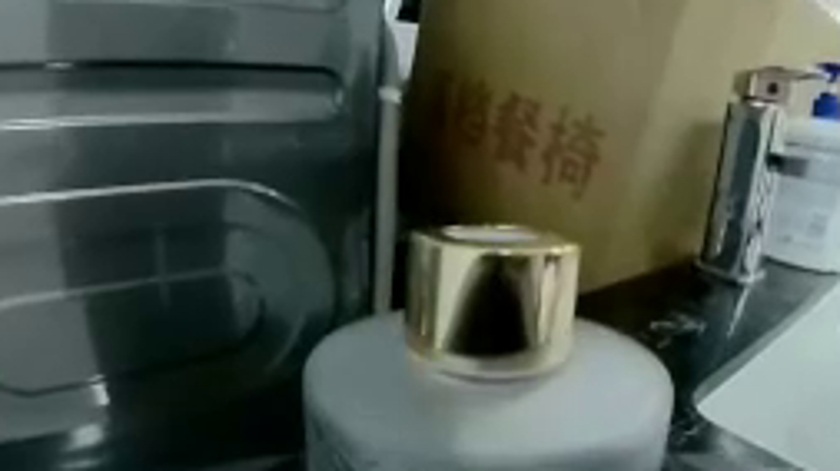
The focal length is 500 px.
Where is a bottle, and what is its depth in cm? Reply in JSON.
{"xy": [483, 432], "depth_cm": 6.1}
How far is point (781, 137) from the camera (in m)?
0.35
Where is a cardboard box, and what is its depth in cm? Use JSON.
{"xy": [572, 67], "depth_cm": 51.7}
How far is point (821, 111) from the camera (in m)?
0.41
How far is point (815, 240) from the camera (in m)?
0.42
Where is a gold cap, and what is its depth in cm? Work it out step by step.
Pixel: (493, 290)
Endpoints: (410, 296), (572, 304)
Apparent span = √((572 - 410)² + (304 - 296)²) = 162 px
Physical span ≈ 2.4 cm
Depth = focal length × physical span / apparent span = 500 × 2.4 / 162 = 7.4 cm
